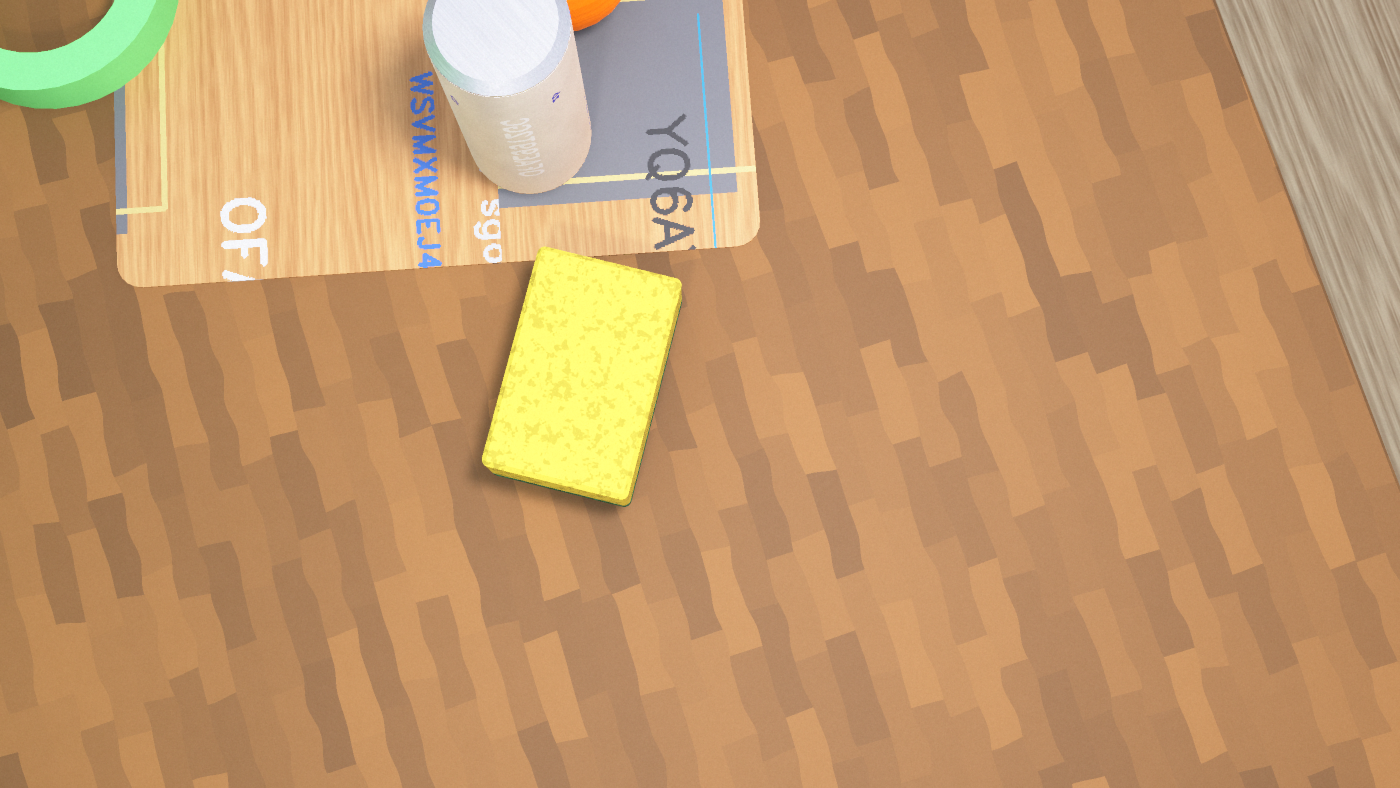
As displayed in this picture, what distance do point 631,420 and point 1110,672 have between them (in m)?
0.225

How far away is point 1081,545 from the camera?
2.295ft

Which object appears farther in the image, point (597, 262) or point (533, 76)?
point (597, 262)

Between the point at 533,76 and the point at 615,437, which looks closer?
the point at 533,76

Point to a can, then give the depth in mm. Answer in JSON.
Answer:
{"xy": [512, 87], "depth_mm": 591}

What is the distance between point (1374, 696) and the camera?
0.690 m

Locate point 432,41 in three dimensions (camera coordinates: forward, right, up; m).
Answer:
(0.592, -0.095, 0.125)

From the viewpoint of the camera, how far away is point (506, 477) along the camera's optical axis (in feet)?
2.293

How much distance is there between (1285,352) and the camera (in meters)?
0.713

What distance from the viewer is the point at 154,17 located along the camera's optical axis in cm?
71.3

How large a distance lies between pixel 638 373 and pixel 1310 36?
47.81 inches

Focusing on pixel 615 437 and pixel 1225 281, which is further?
pixel 1225 281

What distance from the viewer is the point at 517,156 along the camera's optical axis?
66.3cm

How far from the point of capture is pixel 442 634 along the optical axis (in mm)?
692

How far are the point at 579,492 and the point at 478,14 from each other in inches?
7.83

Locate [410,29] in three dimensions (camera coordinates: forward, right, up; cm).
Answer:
(73.3, -12.7, 16.0)

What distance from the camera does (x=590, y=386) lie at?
0.672 m

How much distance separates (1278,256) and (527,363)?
326mm
